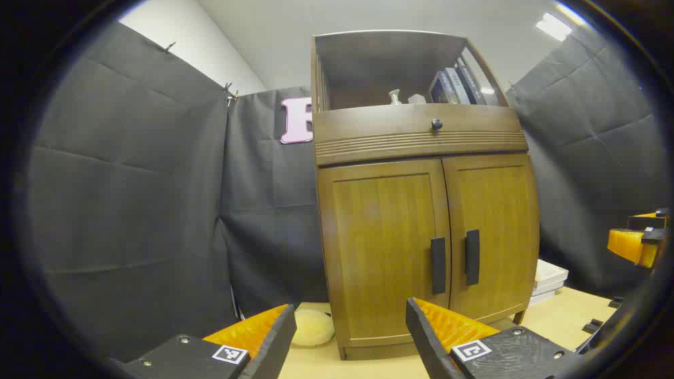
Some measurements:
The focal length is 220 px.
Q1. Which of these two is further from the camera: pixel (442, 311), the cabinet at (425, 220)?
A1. the cabinet at (425, 220)

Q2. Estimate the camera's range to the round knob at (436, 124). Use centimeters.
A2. Looks like 38.7 cm.

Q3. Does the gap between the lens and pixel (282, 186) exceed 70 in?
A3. no

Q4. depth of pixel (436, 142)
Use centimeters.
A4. 39.4 cm, roughly.

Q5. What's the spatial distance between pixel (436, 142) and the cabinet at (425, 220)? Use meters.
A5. The distance is about 0.180 m.

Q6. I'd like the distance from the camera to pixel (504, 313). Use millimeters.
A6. That's 294 mm.

